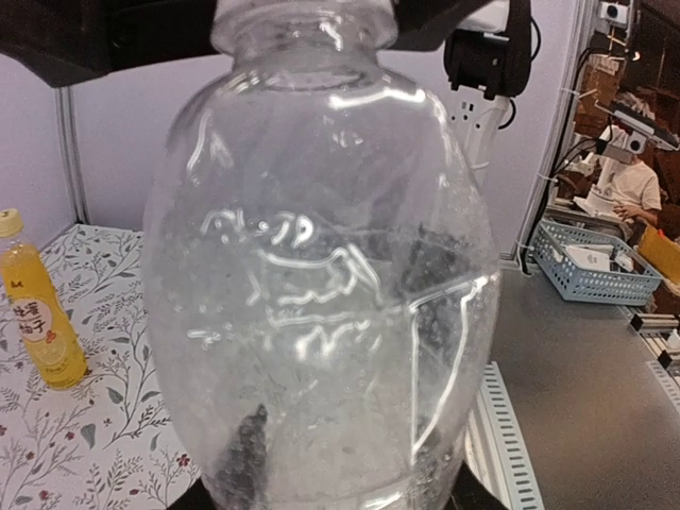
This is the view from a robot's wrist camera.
Q1. What is the distance between the camera and the spot at pixel (561, 405) in cm? Roughly is fine.
A1. 40 centimeters

Q2. Please estimate how far the spot at pixel (75, 179) lies from the spot at pixel (135, 233). [cm] Roughly is fine.
A2. 23 centimeters

Q3. Which is nearer to the camera, would you say: the spot at pixel (553, 326) or the spot at pixel (75, 179)?
A3. the spot at pixel (553, 326)

Q4. Which is nearer in depth, the spot at pixel (135, 233) or the spot at pixel (621, 367)?
A4. the spot at pixel (621, 367)

Q5. distance from camera to the spot at pixel (152, 471) in cm? Roughly is fine.
A5. 28 centimeters

Q6. Camera-to-spot at pixel (554, 432) range in cm? Roughly is fine.
A6. 36 centimeters

Q7. how far between the spot at pixel (554, 432) and the spot at pixel (621, 367)
[cm] Roughly is fine.
A7. 23 centimeters

